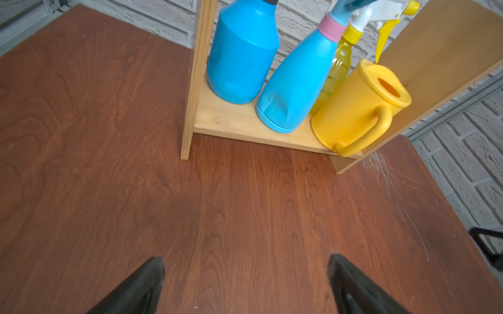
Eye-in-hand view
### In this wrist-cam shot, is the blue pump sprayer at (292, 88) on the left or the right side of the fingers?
right

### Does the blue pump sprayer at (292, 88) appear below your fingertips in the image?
no

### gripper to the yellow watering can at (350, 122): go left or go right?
right

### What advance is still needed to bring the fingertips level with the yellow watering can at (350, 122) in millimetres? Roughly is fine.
219

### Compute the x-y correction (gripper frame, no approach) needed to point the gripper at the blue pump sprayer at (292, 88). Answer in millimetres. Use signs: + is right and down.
[63, -62]

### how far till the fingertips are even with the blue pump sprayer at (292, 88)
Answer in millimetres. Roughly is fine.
200

